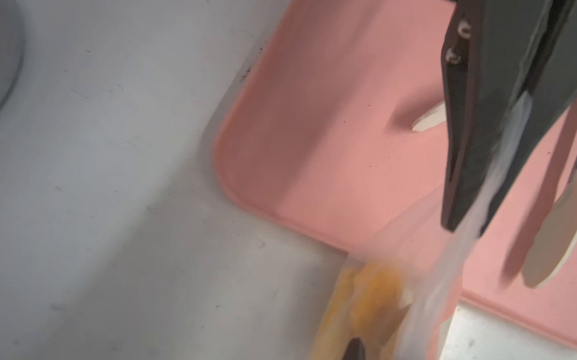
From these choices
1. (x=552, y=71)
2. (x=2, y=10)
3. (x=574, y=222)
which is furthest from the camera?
(x=2, y=10)

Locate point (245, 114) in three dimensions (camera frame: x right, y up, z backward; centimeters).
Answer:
(-2.4, 3.9, -21.6)

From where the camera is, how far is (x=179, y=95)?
21.8 centimetres

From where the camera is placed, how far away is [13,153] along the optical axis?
0.207 meters

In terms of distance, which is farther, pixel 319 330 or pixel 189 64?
pixel 189 64

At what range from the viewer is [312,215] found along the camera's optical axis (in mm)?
206

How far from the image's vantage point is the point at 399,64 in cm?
22.9

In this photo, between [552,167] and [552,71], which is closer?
[552,71]

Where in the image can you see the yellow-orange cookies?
(366, 301)

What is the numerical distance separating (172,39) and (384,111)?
0.146 meters

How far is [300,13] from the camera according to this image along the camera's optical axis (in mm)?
232

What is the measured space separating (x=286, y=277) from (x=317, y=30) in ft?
0.524

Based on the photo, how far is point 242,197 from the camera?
206 mm

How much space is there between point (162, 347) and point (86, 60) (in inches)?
6.26

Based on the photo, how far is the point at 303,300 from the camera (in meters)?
0.198

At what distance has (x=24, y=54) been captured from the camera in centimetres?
21.8

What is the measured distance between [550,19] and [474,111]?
0.105 ft

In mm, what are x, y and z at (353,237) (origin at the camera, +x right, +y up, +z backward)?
(42, -34, -204)
